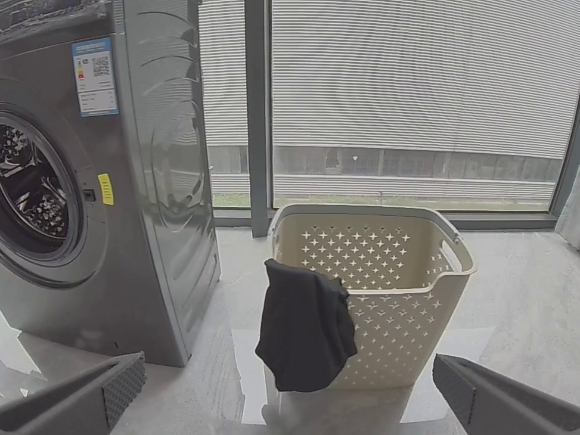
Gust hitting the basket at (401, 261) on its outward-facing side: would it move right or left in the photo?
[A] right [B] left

B

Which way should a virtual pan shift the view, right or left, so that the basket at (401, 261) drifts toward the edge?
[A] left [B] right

A

